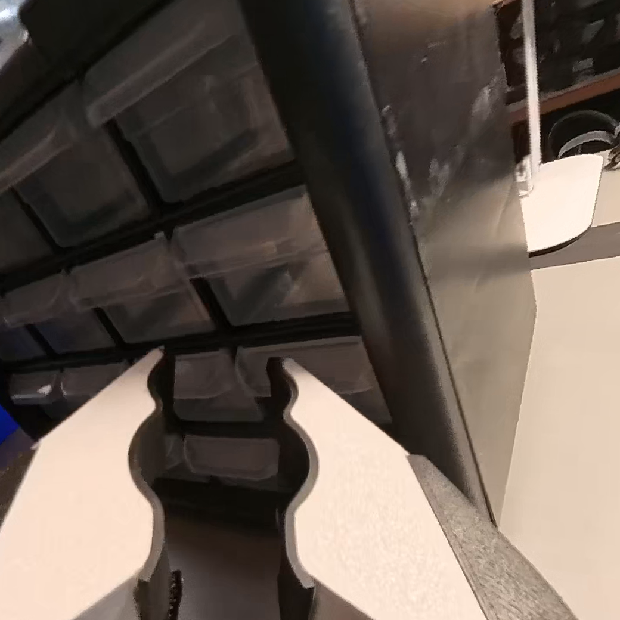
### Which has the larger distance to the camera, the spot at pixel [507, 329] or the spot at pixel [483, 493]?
the spot at pixel [507, 329]

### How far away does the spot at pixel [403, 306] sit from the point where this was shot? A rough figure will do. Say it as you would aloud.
thirteen centimetres

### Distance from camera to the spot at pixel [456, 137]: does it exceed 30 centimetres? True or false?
false

